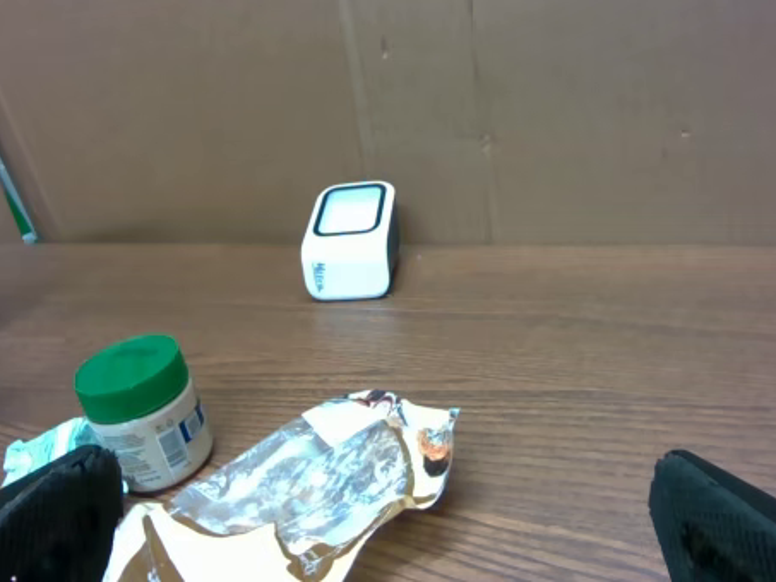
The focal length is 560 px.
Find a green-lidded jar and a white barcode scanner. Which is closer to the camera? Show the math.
Green-lidded jar: at (132, 384), depth ≈ 32.9 cm
White barcode scanner: at (350, 240), depth ≈ 55.1 cm
Compare the depths: 32.9 < 55.1
Closer to the camera: green-lidded jar
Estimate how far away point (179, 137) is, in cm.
76.3
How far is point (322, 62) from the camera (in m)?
0.630
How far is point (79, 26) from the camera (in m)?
0.748
